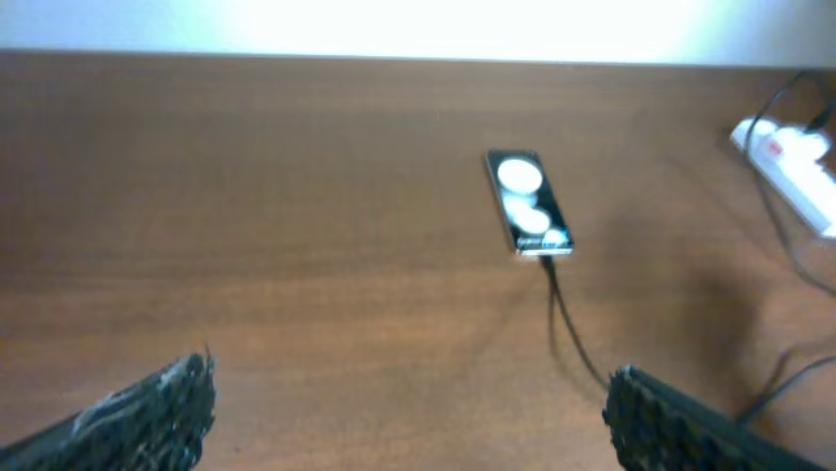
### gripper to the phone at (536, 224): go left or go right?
Right.

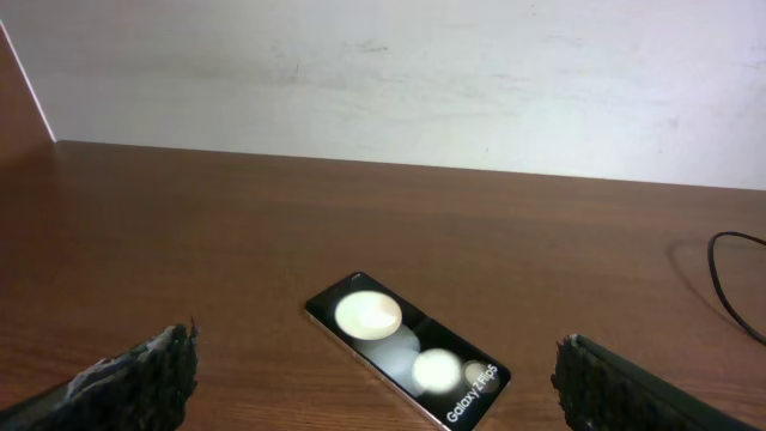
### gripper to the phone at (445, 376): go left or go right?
Right.

